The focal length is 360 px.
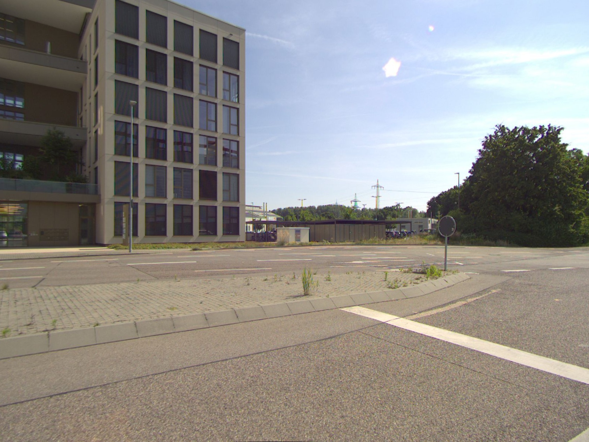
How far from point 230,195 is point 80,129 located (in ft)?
57.3

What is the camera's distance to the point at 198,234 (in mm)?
36657

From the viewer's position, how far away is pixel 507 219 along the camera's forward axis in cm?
4286

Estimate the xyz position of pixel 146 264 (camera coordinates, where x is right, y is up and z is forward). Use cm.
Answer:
(-568, -158, 1358)

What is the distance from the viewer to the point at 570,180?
44.6m

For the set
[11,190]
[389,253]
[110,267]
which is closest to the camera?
[110,267]

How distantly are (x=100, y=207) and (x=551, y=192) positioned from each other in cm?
4843

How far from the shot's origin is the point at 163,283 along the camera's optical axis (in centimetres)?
757

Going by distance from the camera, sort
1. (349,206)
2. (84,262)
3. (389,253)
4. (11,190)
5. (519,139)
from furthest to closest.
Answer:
(349,206)
(519,139)
(11,190)
(389,253)
(84,262)

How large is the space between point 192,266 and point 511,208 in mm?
42723

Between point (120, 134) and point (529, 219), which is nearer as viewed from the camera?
point (120, 134)

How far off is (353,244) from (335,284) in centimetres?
2146

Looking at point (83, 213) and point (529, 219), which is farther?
point (529, 219)

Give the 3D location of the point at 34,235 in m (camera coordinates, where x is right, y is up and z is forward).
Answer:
(-23.10, -1.24, 31.01)

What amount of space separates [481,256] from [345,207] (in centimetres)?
5143

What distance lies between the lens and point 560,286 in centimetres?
857

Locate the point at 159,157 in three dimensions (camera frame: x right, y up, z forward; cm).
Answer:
(-1301, 586, 3416)

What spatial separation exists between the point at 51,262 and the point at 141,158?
21047 mm

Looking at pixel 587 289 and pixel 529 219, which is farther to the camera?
pixel 529 219

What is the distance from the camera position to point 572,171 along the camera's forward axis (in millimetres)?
46188

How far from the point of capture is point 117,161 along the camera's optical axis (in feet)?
105

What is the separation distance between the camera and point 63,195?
30.5 m

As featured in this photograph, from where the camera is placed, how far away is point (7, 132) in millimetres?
36080
